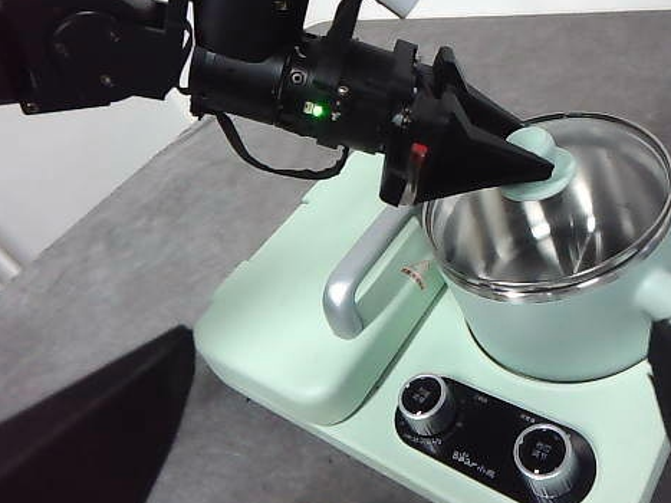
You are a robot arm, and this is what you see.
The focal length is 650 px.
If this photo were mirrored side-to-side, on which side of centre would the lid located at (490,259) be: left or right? left
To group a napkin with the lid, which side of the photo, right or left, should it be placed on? right
